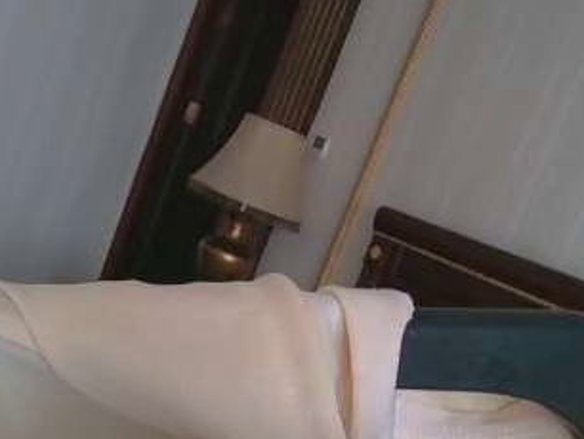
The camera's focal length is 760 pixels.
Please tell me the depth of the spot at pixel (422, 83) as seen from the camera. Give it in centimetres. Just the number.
259.3
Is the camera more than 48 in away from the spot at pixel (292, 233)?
yep
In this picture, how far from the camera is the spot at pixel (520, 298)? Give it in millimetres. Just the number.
2021
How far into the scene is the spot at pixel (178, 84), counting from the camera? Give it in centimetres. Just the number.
380.3
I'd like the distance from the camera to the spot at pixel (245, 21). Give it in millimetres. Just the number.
3851
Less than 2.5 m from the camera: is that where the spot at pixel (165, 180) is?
nope
